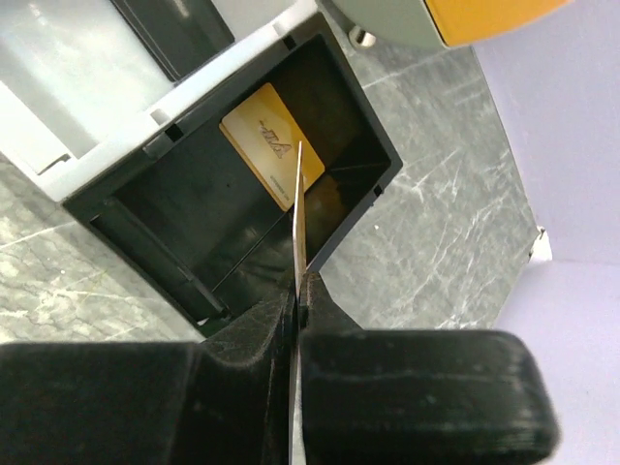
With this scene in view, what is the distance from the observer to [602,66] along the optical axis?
41.6cm

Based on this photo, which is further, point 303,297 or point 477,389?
point 303,297

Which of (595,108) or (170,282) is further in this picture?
(595,108)

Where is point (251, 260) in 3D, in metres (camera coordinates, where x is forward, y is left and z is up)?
(0.294, 0.051, -0.023)

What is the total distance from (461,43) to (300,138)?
5.50 inches

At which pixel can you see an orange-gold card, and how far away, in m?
(262,140), 0.296 m

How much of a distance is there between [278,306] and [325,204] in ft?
0.629

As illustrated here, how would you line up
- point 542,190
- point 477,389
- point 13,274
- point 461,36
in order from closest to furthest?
point 477,389 → point 13,274 → point 461,36 → point 542,190

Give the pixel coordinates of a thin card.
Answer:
(298, 208)

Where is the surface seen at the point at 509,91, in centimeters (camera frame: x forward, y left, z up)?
(50.1, -25.5, 18.3)

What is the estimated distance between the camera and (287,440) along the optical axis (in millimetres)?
79

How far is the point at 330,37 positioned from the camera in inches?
9.42

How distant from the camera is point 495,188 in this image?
52.2 centimetres

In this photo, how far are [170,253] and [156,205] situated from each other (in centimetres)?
5.0

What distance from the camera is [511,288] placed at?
1.857 ft

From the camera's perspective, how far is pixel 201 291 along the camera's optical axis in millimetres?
230

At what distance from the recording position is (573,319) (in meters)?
0.544

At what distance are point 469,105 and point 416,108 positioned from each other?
107 millimetres

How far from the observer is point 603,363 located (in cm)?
47.8
